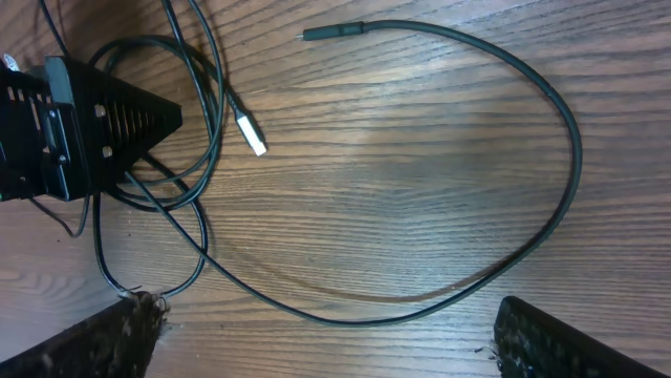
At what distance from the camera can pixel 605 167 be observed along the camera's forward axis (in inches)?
6.71

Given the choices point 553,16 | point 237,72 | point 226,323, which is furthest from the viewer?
point 226,323

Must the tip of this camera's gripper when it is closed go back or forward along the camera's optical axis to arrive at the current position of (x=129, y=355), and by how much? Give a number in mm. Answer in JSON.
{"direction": "back", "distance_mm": 17}

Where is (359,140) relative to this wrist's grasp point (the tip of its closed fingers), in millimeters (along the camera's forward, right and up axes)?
(118, 17, 64)

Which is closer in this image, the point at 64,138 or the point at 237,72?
the point at 64,138

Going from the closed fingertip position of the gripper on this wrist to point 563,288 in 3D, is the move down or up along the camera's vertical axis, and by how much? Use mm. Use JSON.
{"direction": "down", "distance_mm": 24}

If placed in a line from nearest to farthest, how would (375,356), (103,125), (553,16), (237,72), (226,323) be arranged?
1. (553,16)
2. (103,125)
3. (237,72)
4. (375,356)
5. (226,323)

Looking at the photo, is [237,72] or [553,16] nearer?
[553,16]

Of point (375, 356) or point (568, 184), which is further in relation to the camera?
point (375, 356)

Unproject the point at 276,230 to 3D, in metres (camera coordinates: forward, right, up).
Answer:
(0.260, -0.043, -0.033)

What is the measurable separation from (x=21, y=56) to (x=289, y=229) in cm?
29.1

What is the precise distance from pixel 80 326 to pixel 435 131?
178 millimetres

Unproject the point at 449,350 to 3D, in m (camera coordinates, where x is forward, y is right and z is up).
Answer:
(0.238, 0.082, -0.115)

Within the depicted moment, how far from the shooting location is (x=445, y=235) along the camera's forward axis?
213 mm

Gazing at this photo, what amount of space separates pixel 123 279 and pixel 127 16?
0.26 meters

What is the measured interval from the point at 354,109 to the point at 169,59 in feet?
0.47

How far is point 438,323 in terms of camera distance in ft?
0.77

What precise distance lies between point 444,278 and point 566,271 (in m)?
0.07

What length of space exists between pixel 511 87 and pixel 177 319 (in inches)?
13.85

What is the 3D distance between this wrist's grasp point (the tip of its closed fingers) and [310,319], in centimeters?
19.2

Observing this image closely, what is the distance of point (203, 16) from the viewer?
22.4 cm

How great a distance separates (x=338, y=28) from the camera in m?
0.19

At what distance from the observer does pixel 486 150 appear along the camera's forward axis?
0.19 metres

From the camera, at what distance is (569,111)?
0.545ft

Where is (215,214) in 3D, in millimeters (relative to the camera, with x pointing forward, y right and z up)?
(277, -95, -22)

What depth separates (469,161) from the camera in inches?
7.61

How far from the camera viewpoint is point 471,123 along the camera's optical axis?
18.7 centimetres
